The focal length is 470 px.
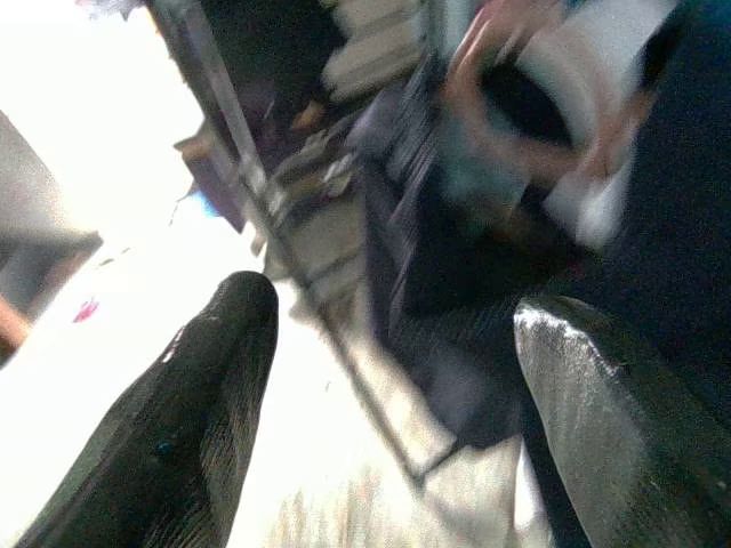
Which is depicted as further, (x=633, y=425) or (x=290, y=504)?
(x=290, y=504)

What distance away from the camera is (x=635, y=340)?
0.073m

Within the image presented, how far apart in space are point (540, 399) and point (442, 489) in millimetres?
839

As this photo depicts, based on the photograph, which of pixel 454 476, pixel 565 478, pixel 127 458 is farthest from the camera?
pixel 454 476

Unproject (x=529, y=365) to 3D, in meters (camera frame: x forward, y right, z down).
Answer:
(0.099, 0.034, 0.020)

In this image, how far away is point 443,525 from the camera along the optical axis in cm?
79.7

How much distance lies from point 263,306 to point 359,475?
910 mm

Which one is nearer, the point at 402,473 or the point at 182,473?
the point at 182,473

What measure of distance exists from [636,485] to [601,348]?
0.065ft

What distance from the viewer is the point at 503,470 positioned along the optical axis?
0.836 m

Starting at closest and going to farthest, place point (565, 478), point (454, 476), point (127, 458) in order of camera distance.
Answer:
point (127, 458) → point (565, 478) → point (454, 476)

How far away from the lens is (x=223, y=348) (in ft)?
0.229

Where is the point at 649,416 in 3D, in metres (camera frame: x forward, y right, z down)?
(0.062, 0.037, 0.019)

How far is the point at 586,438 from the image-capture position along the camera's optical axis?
0.243 feet

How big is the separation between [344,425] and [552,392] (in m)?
0.977

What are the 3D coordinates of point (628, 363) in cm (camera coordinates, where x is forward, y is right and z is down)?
(6.9, 3.9, 1.3)

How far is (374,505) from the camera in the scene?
2.809 feet

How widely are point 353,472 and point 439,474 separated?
0.172 metres

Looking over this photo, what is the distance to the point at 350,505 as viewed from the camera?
869mm

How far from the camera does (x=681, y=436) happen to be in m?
0.059

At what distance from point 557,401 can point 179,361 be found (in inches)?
2.57

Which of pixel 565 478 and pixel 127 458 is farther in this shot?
pixel 565 478

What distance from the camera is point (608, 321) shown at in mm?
79
